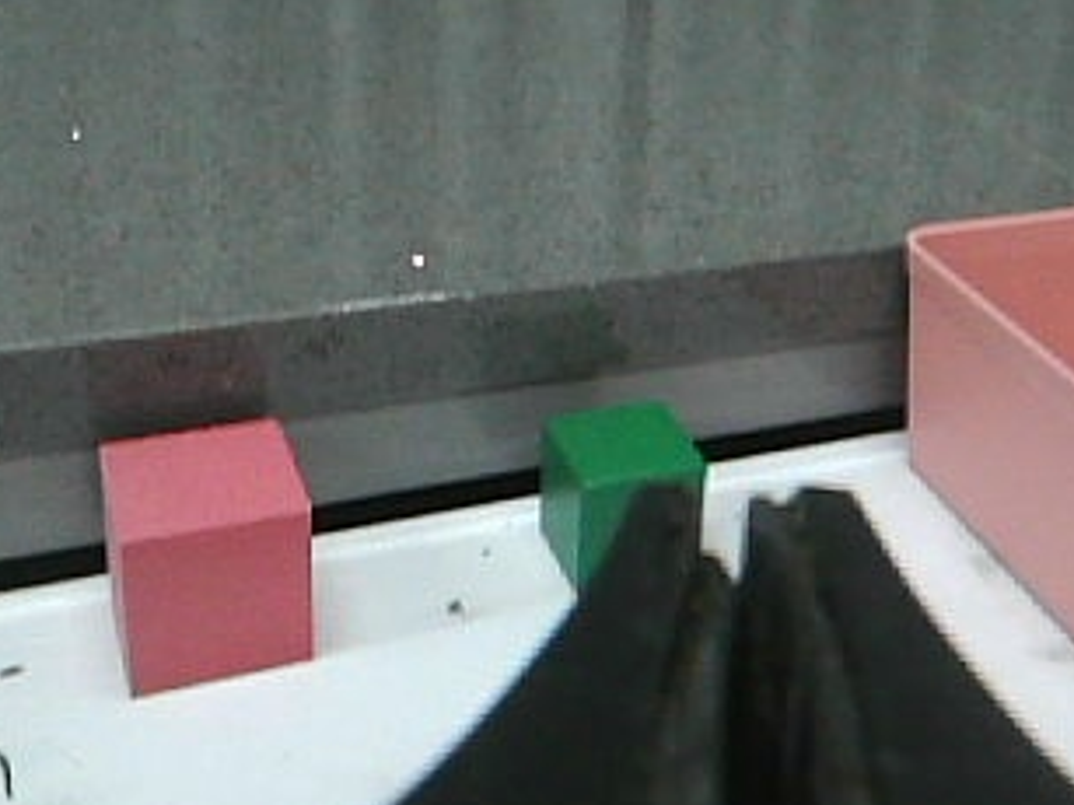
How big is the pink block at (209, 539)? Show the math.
Real size ≈ 8.3 cm
Edge pixels: (193, 430), (230, 672)
Size in pixels = sqrt((230 - 193)^2 + (672 - 430)^2) = 245 px
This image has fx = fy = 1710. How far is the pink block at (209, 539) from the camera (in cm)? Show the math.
Depth = focal length * real size / size in pixels = 1710 * 8.3 / 245 = 57.9 cm
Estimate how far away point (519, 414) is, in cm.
66.8
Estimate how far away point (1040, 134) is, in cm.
84.3
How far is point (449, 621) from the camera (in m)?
0.61
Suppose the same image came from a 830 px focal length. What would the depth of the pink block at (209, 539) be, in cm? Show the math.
Depth = focal length * real size / size in pixels = 830 * 8.3 / 245 = 28.1 cm
